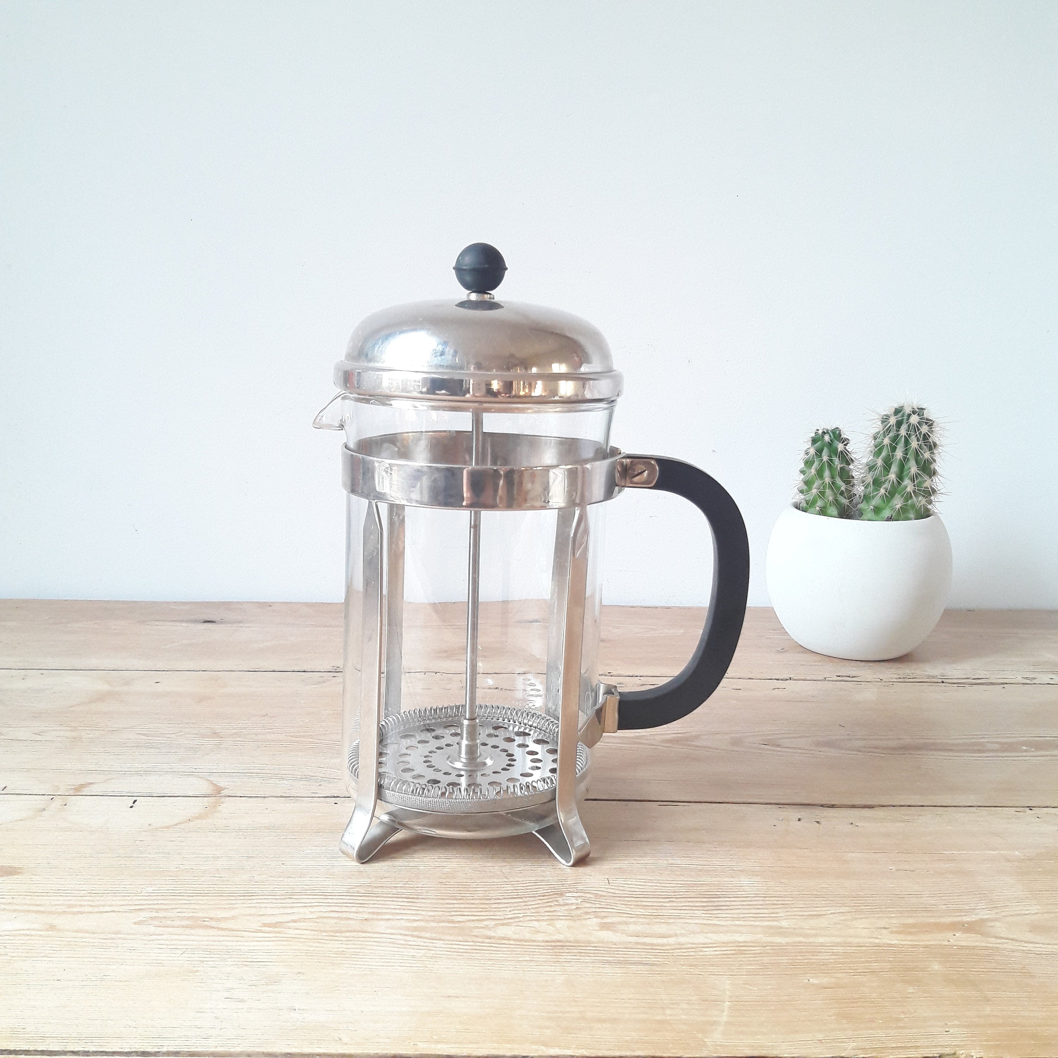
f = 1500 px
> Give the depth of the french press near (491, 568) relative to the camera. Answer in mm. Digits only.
601
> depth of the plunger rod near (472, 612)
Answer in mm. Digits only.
599
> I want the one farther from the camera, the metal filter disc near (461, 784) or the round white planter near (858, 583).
round white planter
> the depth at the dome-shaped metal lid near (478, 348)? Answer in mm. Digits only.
534
